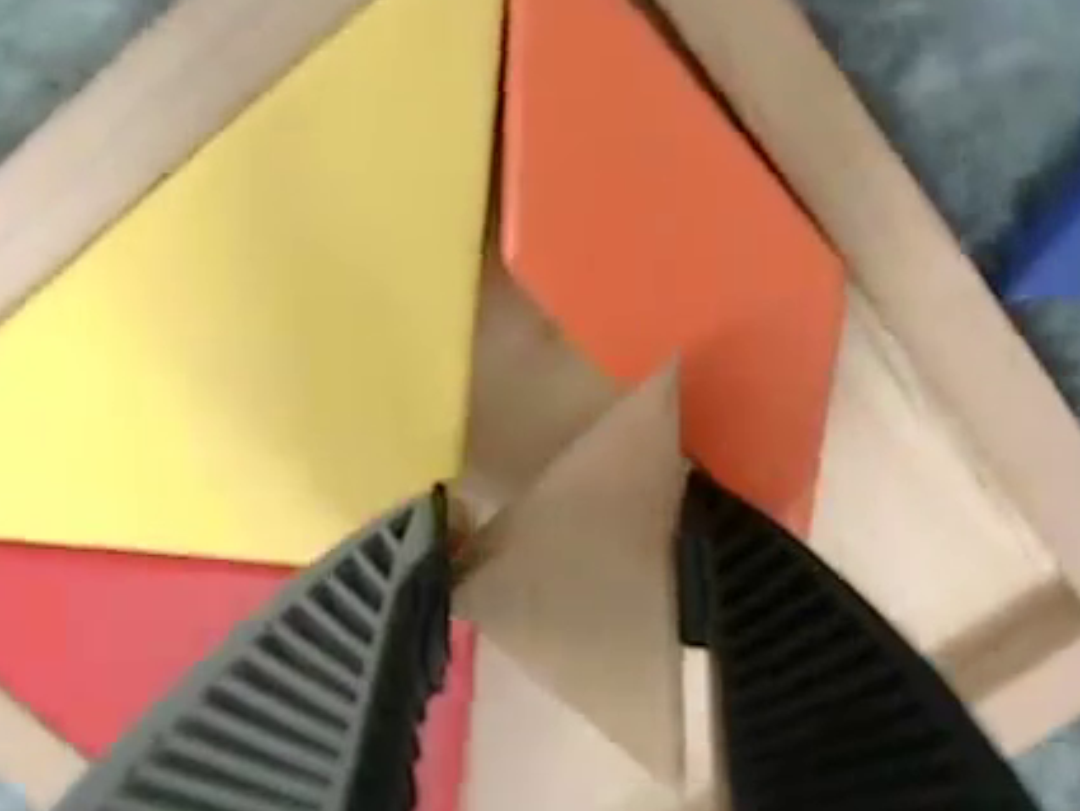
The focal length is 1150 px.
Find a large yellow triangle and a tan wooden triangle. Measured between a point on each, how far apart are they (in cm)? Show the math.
Large yellow triangle: pixel (235, 377), depth ≈ 11.0 cm
Tan wooden triangle: pixel (570, 573), depth ≈ 11.4 cm
Difference in the image plane ≈ 3.7 cm
Depth difference = 11.4 - 11.0 = 0.4 cm
Straight-line distance = √(difference in the image plane² + depth difference²) = √(3.7² + 0.4²) = 3.7 cm
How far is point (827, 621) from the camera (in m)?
0.101
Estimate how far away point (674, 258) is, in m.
0.106
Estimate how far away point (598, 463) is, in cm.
11.1
